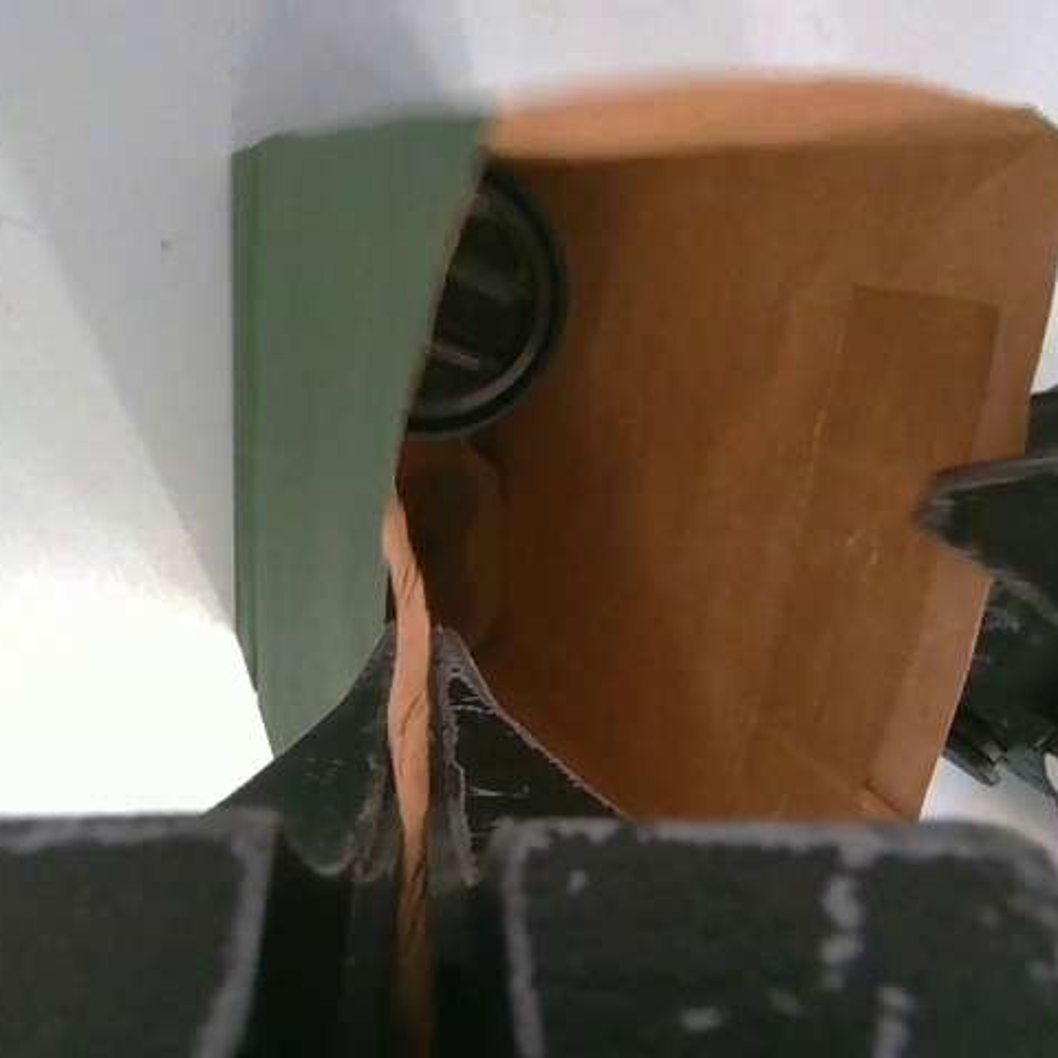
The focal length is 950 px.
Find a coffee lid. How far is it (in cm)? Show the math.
Location: (494, 309)
Opposite edges: (470, 429), (531, 201)
Size in the image = sqrt((531 - 470)**2 + (429 - 201)**2) = 236 px
Actual size ~ 7.0 cm
Distance from the camera = focal length * actual size / size in the image = 950 * 7.0 / 236 = 28.2 cm
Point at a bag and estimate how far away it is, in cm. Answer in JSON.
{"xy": [770, 441], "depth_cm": 24.5}
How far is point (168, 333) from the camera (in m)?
0.39
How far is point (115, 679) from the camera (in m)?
0.42
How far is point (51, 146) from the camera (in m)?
0.35
